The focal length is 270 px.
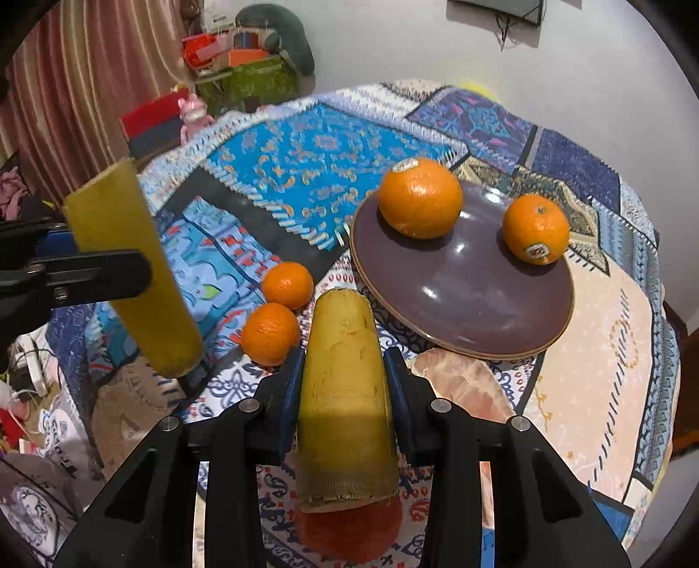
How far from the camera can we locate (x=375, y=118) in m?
0.370

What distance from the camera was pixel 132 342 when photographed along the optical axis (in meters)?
0.161

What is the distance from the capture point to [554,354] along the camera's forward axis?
0.151m

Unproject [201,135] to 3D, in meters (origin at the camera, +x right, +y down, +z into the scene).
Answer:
(-0.190, -0.209, 0.288)

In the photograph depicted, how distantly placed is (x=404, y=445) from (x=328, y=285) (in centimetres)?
13.3

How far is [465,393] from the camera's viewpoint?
12.1cm

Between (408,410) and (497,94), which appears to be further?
(497,94)

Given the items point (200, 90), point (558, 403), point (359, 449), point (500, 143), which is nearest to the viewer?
point (359, 449)

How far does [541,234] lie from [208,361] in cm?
25.5

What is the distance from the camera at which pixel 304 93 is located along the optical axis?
1.312 m

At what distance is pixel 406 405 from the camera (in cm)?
7.5

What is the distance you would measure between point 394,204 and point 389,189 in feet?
0.041

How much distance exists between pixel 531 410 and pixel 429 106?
468 mm

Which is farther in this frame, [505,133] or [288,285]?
[505,133]

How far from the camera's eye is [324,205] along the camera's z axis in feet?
0.777

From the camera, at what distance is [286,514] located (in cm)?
10.2

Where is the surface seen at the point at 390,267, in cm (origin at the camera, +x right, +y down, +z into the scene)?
(3.5, -1.6, 19.1)

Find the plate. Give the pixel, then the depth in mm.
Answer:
[472, 306], 175 mm
